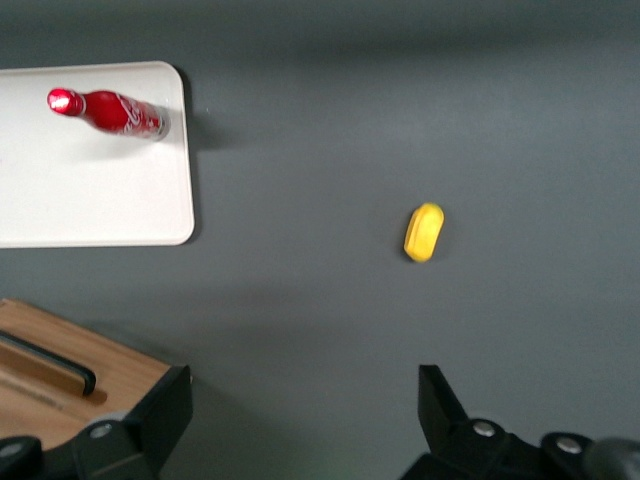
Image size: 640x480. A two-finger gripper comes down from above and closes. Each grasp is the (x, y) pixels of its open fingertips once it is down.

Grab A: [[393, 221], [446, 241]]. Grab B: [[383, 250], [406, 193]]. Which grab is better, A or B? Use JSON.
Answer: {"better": "A", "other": "misses"}

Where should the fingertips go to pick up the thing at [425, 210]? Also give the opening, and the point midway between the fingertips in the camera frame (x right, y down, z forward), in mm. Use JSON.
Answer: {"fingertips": [[400, 225], [440, 236]], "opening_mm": 61, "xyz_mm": [141, -14, 567]}

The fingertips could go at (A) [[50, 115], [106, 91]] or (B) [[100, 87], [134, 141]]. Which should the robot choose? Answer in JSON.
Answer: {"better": "A", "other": "misses"}

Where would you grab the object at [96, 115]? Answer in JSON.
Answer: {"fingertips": [[77, 73], [96, 135]]}

